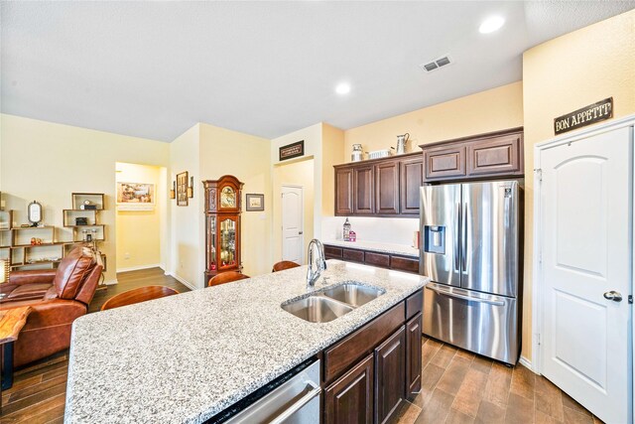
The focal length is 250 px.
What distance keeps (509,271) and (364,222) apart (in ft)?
7.31

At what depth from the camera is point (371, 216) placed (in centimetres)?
392

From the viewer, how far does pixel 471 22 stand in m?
1.98

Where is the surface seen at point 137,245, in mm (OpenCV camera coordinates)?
(-4375, 820, 6145)

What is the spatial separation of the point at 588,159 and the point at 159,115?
5022 millimetres

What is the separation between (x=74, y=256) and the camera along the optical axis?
9.34 feet

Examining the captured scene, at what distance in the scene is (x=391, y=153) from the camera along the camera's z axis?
152 inches

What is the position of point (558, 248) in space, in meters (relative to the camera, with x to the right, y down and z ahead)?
(2.00, 0.31, 2.10)

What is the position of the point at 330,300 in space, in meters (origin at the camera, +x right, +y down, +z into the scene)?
(0.09, 0.60, 1.72)

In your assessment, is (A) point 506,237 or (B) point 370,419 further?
(A) point 506,237

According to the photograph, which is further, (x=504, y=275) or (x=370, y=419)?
(x=504, y=275)

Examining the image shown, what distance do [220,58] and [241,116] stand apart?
155 centimetres

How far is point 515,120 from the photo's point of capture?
9.55ft

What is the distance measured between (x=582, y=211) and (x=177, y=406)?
276 cm

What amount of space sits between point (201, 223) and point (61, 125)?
297 cm

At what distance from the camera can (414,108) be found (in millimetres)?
3646

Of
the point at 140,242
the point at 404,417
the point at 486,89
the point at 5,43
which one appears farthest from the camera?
the point at 140,242

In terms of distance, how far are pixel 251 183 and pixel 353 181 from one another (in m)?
2.04

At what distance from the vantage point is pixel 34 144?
4.13 meters

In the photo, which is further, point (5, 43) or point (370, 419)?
point (5, 43)

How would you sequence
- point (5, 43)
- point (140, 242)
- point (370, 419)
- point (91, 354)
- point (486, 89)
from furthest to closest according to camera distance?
1. point (140, 242)
2. point (486, 89)
3. point (5, 43)
4. point (370, 419)
5. point (91, 354)

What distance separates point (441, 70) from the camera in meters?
2.66

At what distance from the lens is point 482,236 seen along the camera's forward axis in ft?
8.14
